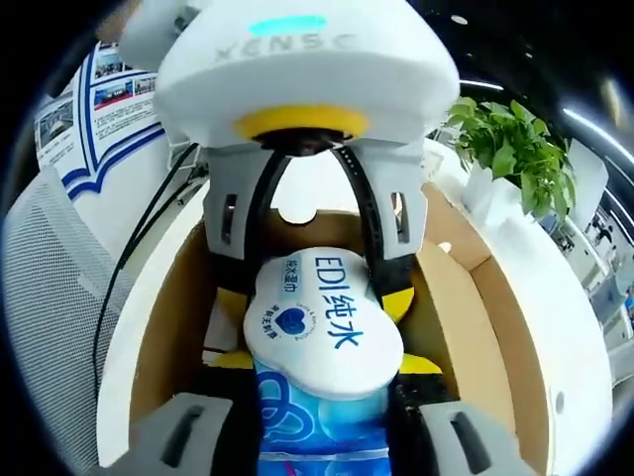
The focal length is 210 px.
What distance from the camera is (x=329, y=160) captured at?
1.650 feet

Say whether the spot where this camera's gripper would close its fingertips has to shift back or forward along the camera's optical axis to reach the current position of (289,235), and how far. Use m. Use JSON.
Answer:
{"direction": "forward", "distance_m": 0.026}

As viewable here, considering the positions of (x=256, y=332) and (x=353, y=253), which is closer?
(x=256, y=332)

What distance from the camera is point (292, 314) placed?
9.9 centimetres

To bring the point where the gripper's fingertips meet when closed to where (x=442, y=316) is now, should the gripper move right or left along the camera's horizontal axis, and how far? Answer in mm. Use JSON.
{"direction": "right", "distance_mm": 55}

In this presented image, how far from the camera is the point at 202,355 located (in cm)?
12.4

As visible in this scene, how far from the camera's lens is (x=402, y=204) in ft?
0.309

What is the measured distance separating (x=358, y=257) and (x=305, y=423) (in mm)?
102

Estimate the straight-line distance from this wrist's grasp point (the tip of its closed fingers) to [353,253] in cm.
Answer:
5.7

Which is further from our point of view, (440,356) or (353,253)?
(353,253)

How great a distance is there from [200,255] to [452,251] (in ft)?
0.765

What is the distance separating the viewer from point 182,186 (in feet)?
5.272

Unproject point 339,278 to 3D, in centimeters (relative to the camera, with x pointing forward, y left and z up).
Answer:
(12.0, -0.7, -1.3)

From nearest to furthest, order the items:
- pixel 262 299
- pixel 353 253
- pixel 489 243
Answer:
1. pixel 262 299
2. pixel 353 253
3. pixel 489 243

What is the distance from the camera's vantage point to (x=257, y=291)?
0.111m

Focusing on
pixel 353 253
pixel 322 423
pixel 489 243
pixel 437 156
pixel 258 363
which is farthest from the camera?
pixel 437 156

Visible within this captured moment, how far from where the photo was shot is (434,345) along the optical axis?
0.097 m

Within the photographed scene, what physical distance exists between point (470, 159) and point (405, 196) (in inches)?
19.32

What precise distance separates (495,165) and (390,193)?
33.3cm

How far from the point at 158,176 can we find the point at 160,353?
194.9 cm

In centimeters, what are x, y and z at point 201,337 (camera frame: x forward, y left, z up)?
(12.7, 9.3, -6.1)

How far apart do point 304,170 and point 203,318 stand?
38.7 cm

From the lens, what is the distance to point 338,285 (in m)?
0.116

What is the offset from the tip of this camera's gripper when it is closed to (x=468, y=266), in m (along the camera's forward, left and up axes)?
(0.084, -0.160, 0.042)

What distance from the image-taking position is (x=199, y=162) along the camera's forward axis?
1389 mm

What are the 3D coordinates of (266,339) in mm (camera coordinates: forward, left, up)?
(89, 28, -39)

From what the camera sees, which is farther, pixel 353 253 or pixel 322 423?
pixel 353 253
